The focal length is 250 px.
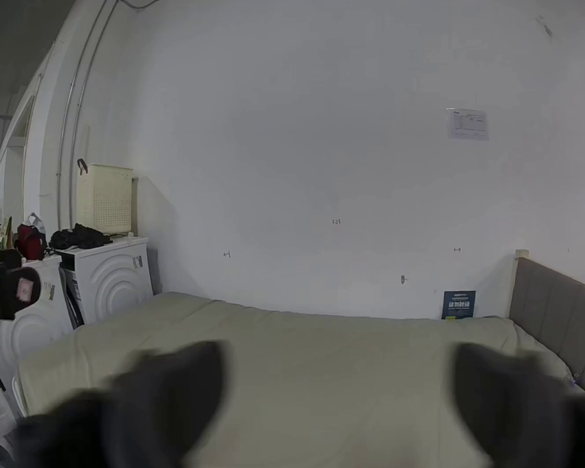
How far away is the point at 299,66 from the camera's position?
1.200m

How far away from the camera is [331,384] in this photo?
2.208ft

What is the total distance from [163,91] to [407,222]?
1.901 metres

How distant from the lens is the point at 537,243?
0.861 meters

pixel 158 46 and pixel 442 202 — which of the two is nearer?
pixel 442 202

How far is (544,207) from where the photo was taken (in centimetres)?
82.9

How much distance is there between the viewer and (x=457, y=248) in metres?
1.037

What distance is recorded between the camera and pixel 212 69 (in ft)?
4.581

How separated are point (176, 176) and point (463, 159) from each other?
1688 millimetres

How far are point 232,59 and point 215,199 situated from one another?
2.961ft

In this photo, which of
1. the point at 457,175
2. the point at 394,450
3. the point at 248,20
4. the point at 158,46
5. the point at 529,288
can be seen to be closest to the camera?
the point at 394,450

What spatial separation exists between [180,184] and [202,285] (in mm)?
661

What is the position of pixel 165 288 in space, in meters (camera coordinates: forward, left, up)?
(1.693, 0.942, -0.389)

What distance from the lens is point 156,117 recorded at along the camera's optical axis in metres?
1.590

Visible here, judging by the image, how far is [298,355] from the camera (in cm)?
85.2

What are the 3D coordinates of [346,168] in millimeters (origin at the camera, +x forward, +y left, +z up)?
(1181, -259, 322)

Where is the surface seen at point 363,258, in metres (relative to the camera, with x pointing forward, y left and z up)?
(1.201, -0.349, -0.124)

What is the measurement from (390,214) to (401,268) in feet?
0.902

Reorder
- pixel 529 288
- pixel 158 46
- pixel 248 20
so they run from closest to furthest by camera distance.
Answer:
1. pixel 529 288
2. pixel 248 20
3. pixel 158 46

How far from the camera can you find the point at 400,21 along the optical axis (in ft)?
3.189

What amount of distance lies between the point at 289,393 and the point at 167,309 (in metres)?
0.913

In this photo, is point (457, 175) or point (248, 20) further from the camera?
point (248, 20)

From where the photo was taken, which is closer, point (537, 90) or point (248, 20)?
point (537, 90)
